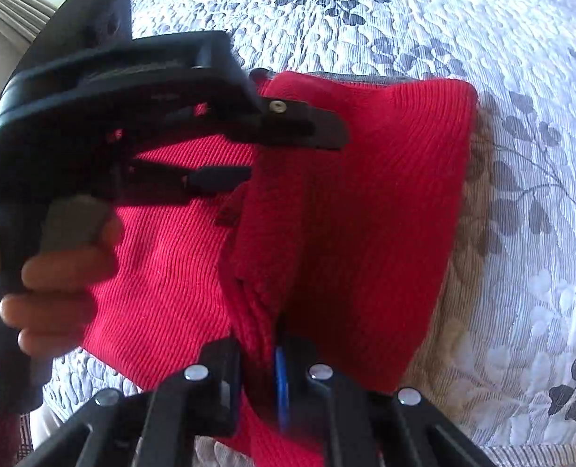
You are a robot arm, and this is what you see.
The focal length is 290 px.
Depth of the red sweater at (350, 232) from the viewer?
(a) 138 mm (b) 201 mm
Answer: a
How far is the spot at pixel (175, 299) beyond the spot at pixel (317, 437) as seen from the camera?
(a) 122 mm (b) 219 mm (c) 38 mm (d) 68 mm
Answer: a
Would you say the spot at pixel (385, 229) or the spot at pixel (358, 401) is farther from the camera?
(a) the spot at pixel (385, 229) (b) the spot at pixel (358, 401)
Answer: a
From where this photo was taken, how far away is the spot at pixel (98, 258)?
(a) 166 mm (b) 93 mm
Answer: b
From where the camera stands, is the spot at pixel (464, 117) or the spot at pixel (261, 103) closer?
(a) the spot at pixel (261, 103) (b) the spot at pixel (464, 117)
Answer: a
